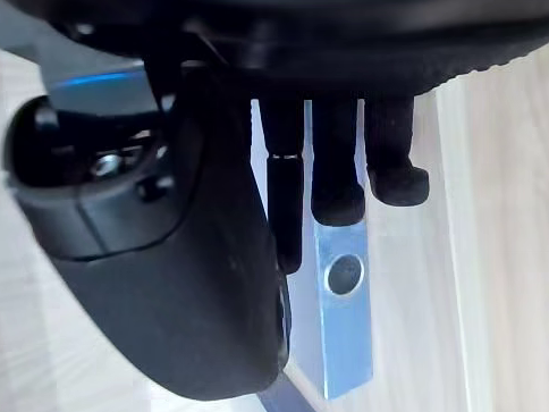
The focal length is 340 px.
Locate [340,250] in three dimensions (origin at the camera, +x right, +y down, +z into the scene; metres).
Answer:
(0.028, 0.019, 0.148)

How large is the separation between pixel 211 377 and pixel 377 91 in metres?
0.074

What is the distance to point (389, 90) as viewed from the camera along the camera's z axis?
0.081m

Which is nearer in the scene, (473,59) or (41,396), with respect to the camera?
(473,59)

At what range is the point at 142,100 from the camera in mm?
48

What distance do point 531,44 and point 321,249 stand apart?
10.3 centimetres

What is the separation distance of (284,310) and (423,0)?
2.77 inches

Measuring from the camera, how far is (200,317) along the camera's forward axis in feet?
0.203

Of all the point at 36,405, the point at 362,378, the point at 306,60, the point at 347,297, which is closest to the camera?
the point at 306,60

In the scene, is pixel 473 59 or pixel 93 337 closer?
pixel 473 59

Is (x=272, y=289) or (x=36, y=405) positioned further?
(x=36, y=405)

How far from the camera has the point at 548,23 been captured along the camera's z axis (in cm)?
5.5

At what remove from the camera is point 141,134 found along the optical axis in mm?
49

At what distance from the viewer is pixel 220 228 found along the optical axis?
58 mm

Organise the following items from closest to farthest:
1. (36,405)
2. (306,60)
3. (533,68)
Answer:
(306,60) < (36,405) < (533,68)

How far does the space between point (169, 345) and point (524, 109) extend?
2.016ft

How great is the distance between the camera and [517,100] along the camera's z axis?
0.509 meters

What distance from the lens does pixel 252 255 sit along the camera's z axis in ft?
0.223

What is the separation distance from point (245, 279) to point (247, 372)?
0.025 meters

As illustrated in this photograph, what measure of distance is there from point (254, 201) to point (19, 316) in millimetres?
429

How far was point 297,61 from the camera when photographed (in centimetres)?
6.0

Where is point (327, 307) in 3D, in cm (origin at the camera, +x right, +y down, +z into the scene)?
(2.4, 4.6, 15.8)

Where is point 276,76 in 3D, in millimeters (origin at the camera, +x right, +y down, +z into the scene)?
(0, -26, 68)
